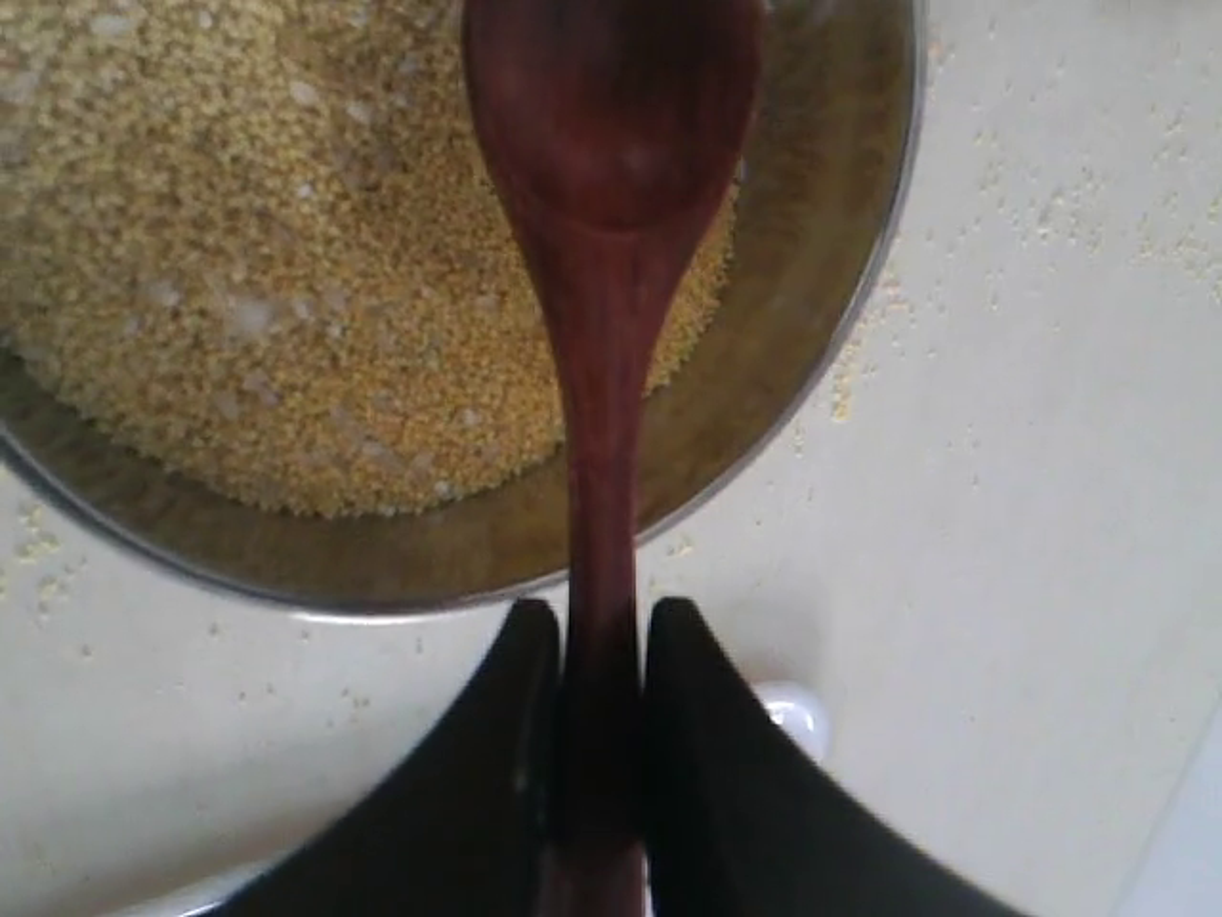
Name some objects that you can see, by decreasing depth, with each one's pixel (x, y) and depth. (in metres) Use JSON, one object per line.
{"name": "metal bowl", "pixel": [829, 155], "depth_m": 0.160}
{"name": "yellow millet grain", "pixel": [266, 247], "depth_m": 0.134}

